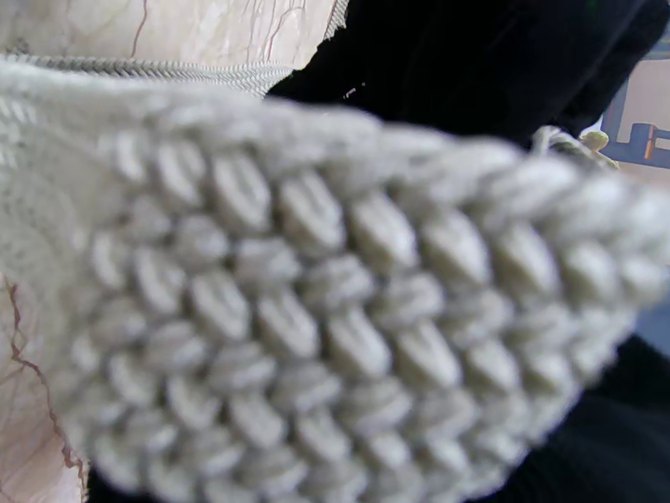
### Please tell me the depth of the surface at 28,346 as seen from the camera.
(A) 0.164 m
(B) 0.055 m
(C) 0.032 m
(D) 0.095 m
(A) 0.164 m

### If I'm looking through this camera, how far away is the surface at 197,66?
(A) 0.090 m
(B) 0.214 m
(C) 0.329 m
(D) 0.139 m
(B) 0.214 m

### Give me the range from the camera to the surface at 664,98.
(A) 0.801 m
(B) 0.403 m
(B) 0.403 m

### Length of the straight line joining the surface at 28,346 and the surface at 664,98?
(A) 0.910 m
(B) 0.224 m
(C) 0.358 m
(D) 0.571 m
(D) 0.571 m

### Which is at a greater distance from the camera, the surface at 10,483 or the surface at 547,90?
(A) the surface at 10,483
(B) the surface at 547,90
(A) the surface at 10,483

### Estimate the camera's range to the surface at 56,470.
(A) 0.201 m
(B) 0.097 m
(A) 0.201 m

